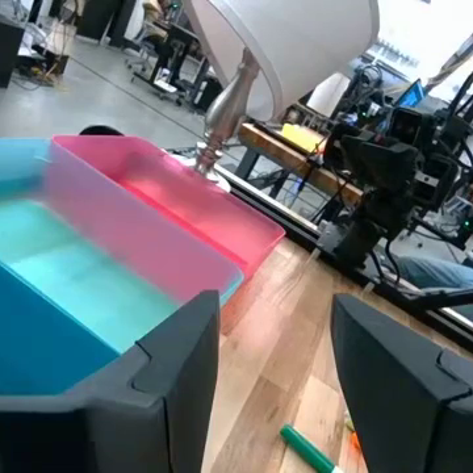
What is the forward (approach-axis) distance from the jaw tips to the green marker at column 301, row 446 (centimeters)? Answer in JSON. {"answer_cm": 15.5}
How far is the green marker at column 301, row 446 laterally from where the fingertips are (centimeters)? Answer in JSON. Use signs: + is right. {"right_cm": 3.3}
